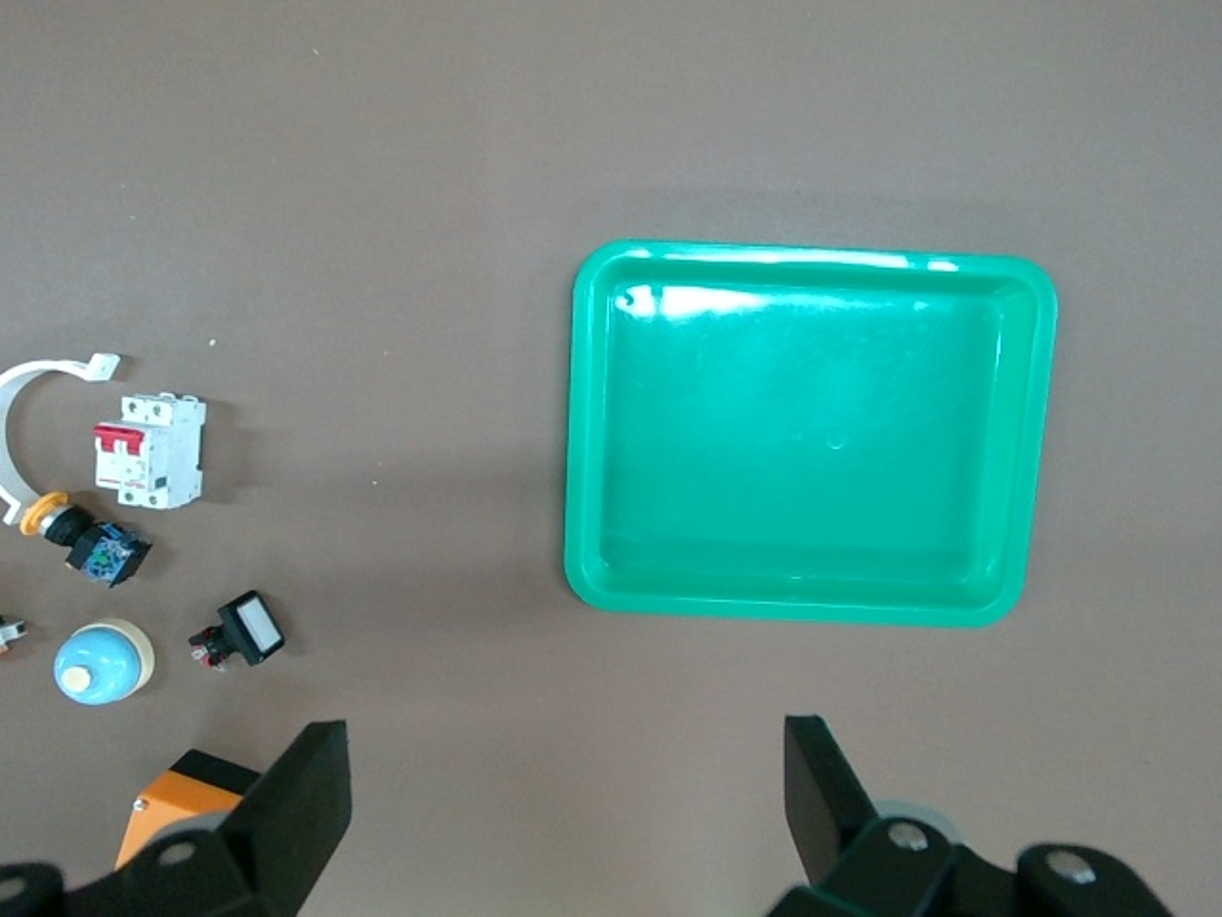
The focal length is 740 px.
If the breaker near column 146, row 449 were pushed sideways toward the image's nearest edge, would it go left or right? left
If the green tray near column 808, row 425 and the breaker near column 146, row 449 were each packed in a box cut exactly to size, which box would the breaker near column 146, row 449 go into, the bigger box or the smaller box? the smaller box
Which side, left or right, should the arm veer to deliberately nudge the green tray near column 808, row 425? right
